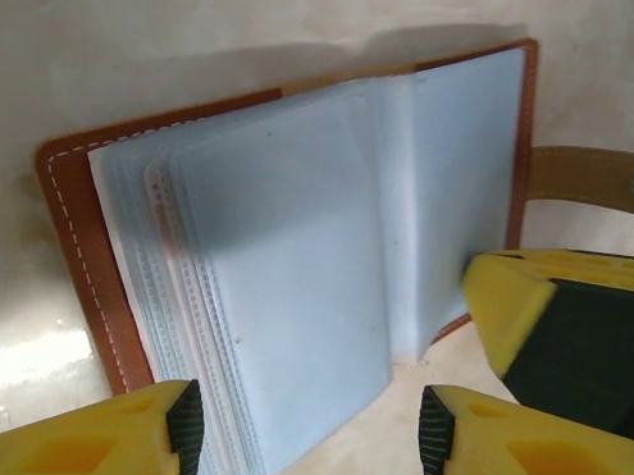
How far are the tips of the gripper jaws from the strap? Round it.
Something like 14 centimeters.
